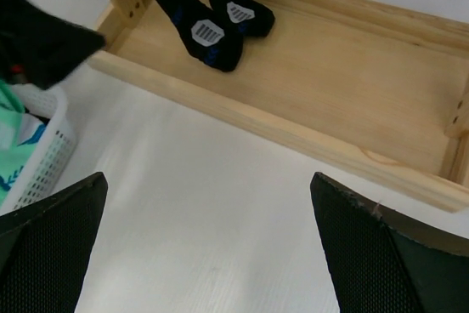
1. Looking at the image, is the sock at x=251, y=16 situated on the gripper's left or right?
right
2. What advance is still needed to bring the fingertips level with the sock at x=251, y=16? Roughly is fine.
385 mm
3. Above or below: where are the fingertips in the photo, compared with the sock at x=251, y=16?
below
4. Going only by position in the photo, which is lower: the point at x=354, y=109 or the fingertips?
the fingertips
